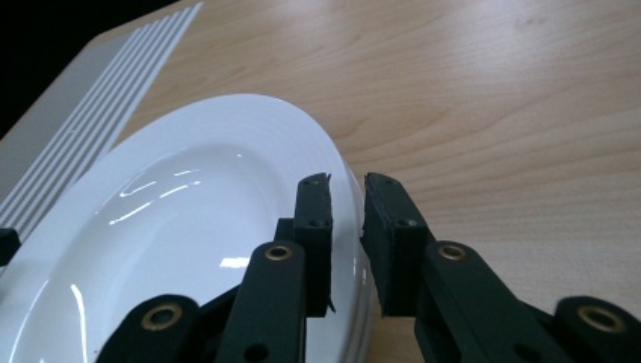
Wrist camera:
Where along the depth axis is the spot at (389, 348), counting from the camera? (in inches) 5.4 inches.
Could you figure out which of the spot at (606, 46) and the spot at (319, 56) is farther away? The spot at (319, 56).
Give the depth of the spot at (479, 86) relative to the camera. (in inches) 7.6 inches.
